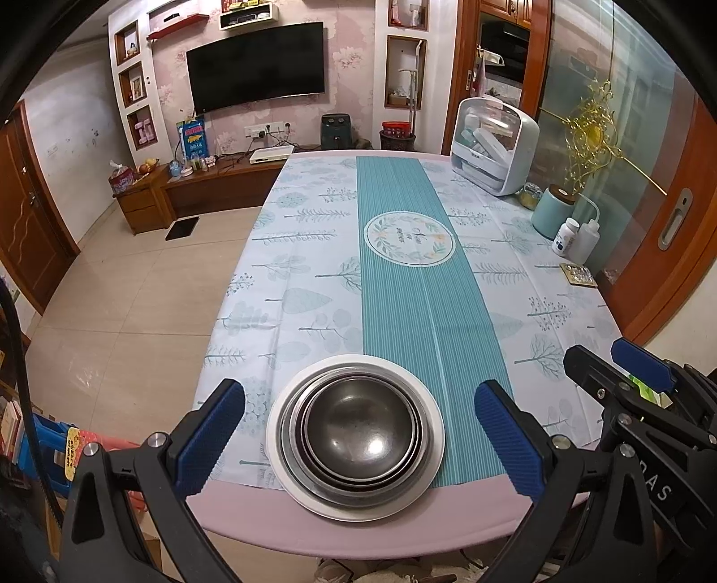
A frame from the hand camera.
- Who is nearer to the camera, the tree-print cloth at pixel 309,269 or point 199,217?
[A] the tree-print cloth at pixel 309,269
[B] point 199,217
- [A] the tree-print cloth at pixel 309,269
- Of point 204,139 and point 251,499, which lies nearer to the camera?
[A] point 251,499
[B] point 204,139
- [A] point 251,499
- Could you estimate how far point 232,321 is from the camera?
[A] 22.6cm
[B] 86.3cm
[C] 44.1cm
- [C] 44.1cm
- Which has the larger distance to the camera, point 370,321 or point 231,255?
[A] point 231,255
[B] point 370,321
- [A] point 231,255
